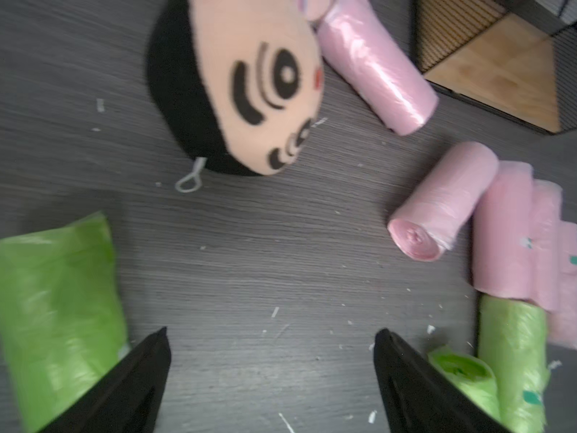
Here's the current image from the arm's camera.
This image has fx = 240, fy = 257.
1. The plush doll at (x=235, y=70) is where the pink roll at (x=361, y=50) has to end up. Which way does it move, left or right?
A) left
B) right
A)
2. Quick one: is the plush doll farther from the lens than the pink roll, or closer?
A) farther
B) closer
B)
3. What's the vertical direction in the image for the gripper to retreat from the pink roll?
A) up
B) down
B)
